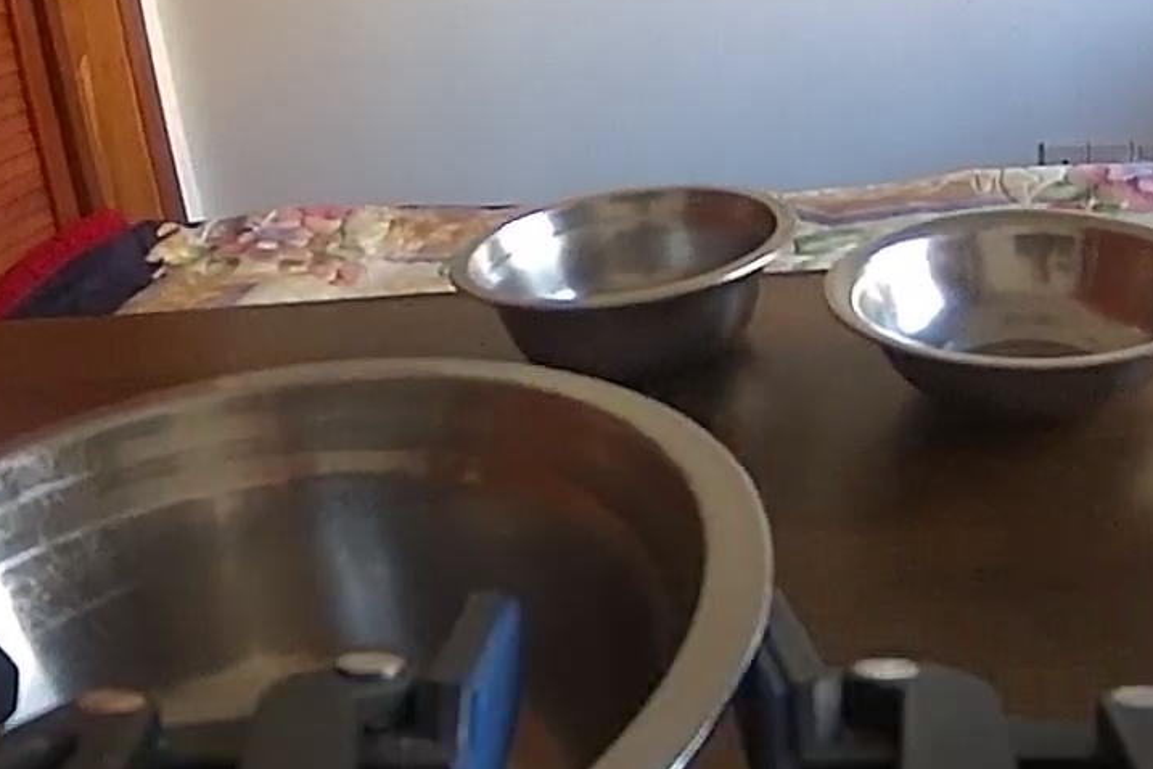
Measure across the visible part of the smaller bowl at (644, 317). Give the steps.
True size ≈ 9.1 cm
Edge pixels: (489, 305), (765, 265)
Size in pixels = √((765 - 489)² + (305 - 265)²) = 279 px
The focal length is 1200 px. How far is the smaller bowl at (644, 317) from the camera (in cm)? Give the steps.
Distance from the camera = focal length · true size / size in pixels = 1200 · 9.1 / 279 = 39.1 cm
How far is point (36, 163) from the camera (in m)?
1.278
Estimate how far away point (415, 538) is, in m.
0.186
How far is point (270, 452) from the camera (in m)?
0.188
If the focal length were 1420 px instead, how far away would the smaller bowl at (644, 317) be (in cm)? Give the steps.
Distance from the camera = focal length · true size / size in pixels = 1420 · 9.1 / 279 = 46.3 cm
